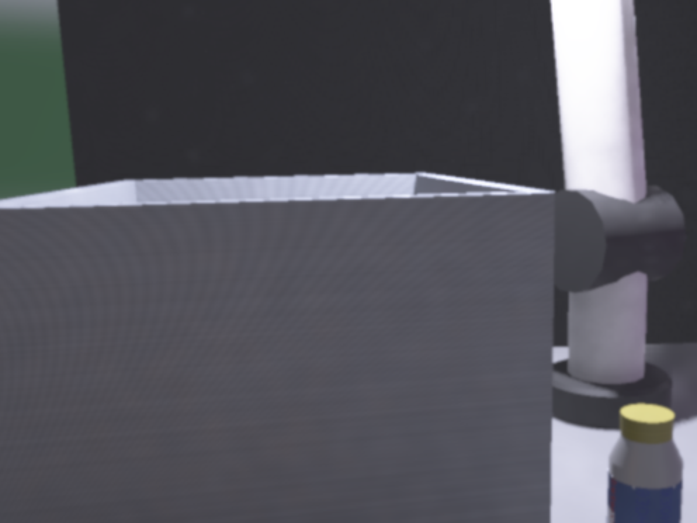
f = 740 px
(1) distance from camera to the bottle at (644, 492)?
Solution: 40 centimetres.
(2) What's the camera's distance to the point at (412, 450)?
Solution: 40 centimetres.
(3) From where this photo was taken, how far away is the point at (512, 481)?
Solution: 41 centimetres.
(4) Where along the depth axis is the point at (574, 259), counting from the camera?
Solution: 63 centimetres.
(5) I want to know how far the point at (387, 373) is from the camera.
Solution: 39 centimetres.
